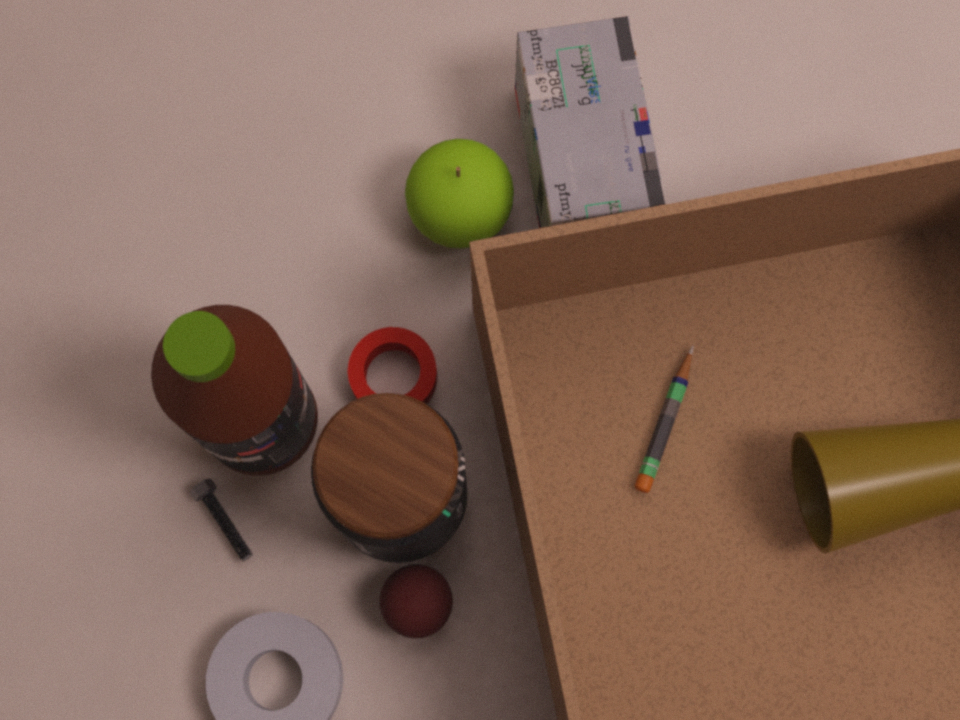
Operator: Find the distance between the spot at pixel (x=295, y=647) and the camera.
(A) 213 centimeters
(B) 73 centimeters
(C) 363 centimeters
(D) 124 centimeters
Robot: (B) 73 centimeters
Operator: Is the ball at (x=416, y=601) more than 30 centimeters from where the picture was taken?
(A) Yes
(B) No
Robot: (A) Yes
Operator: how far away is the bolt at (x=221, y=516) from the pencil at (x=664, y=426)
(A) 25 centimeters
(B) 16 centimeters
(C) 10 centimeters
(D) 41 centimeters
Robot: (A) 25 centimeters
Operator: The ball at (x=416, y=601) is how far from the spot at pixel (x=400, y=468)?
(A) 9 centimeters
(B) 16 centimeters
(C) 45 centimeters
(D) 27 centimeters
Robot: (A) 9 centimeters
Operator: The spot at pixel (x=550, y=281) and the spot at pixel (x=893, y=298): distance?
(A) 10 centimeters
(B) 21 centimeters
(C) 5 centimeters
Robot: (B) 21 centimeters
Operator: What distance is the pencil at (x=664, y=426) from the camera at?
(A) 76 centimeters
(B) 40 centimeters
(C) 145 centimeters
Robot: (A) 76 centimeters
